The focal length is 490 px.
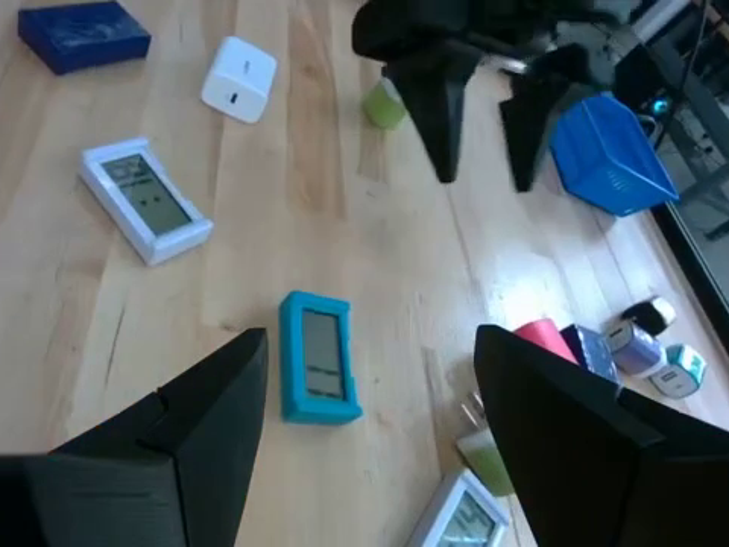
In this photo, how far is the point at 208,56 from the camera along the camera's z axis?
0.336 metres

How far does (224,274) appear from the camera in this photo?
25.3cm

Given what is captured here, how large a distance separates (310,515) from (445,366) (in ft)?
0.413

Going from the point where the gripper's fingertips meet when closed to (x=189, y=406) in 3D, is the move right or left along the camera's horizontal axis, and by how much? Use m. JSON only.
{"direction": "left", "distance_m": 0.029}

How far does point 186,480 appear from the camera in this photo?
6.1 centimetres

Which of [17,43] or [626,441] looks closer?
[626,441]

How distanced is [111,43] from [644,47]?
3.769 meters

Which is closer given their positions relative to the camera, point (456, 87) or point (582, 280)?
point (456, 87)

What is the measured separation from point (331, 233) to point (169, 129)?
0.375 feet

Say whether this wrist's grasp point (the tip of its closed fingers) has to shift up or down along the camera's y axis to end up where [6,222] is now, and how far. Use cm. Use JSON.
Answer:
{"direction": "up", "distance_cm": 4.0}

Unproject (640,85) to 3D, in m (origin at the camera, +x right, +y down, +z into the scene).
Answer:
(1.741, -1.188, 3.190)

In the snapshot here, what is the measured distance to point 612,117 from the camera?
2.014 feet

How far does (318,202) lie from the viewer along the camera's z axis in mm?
318

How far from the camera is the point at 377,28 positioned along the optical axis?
27.4cm

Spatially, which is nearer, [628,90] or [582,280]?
[582,280]

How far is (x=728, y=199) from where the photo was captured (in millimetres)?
3322

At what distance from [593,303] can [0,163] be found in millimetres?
435

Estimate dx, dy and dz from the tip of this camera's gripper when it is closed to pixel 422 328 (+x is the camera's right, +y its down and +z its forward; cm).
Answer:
(3.2, 1.7, 20.2)

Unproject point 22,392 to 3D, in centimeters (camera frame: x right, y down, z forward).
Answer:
(-13.1, 4.6, 17.9)

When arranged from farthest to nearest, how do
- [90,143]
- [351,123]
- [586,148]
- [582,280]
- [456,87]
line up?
[586,148] → [582,280] → [351,123] → [456,87] → [90,143]

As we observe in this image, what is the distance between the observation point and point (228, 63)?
301 millimetres

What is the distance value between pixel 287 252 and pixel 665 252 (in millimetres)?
500

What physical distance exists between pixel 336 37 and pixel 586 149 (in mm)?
279

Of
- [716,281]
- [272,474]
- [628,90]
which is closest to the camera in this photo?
[272,474]

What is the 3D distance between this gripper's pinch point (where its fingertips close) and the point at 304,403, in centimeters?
12.6

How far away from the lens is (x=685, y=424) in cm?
6.6

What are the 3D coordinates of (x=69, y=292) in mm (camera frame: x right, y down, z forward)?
(-128, 8, 205)
